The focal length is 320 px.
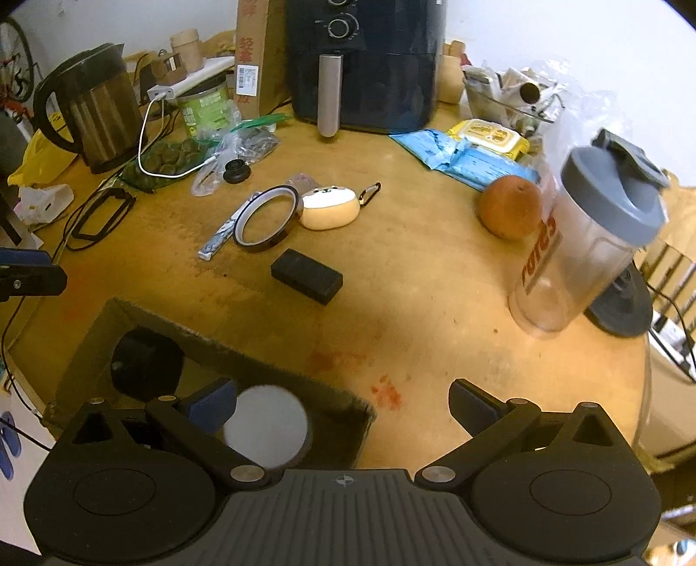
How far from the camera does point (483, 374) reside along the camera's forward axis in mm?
268

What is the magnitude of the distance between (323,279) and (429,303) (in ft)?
0.35

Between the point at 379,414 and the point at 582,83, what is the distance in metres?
0.70

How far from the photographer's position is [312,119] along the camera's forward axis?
0.52 meters

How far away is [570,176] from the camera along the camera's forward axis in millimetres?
175

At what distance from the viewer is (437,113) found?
1.852 ft

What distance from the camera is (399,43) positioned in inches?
14.13

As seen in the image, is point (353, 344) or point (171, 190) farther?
point (171, 190)

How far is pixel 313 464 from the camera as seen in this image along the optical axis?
0.23 m

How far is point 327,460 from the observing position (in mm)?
227

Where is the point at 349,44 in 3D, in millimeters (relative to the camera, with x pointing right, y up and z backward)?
(9, 376, -367)

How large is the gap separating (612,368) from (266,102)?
0.67 meters

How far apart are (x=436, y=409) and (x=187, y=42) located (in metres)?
0.61

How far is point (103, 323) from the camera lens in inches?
8.79

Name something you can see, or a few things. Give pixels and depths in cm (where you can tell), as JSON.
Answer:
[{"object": "shaker bottle", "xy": [583, 244], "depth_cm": 18.8}, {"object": "white-lidded jar", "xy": [265, 424], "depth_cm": 18.3}, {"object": "small black box", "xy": [306, 275], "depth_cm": 31.4}, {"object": "beige animal-face case", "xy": [330, 202], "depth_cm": 33.6}, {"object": "tape ring", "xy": [267, 217]}, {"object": "cardboard box", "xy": [254, 372], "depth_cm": 22.0}]

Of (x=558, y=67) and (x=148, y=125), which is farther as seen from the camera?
(x=148, y=125)

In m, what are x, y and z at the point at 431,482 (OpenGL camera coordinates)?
(0.016, -0.033, -0.053)

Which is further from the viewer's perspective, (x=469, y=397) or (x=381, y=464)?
(x=381, y=464)
